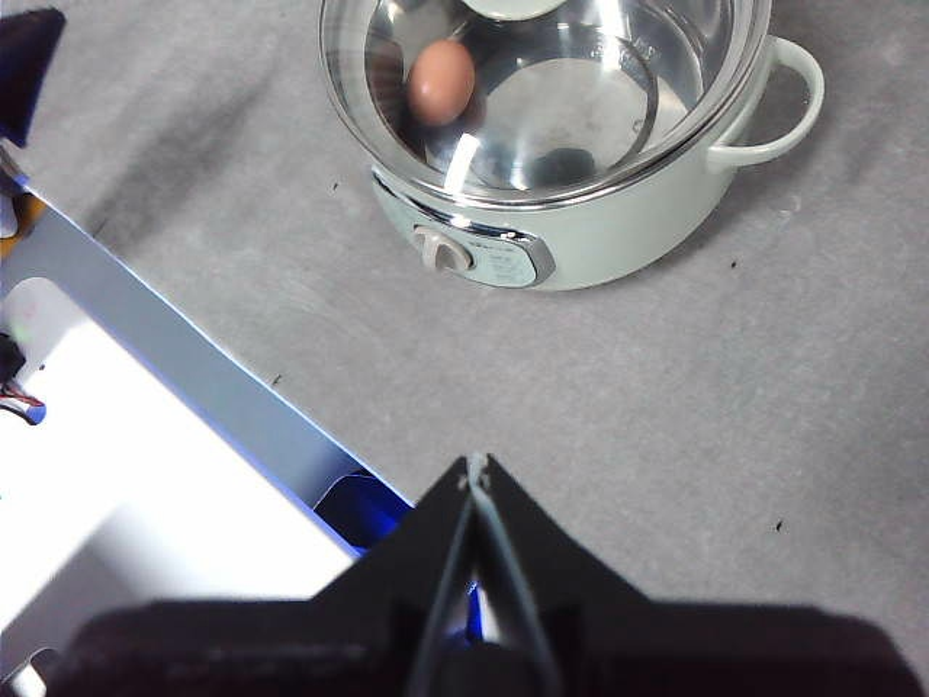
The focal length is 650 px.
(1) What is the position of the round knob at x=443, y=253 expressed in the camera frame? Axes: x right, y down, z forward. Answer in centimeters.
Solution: -1.9, -5.4, 38.2
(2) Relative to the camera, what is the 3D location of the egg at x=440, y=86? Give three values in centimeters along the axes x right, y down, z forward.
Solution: -2.3, -17.0, 42.9
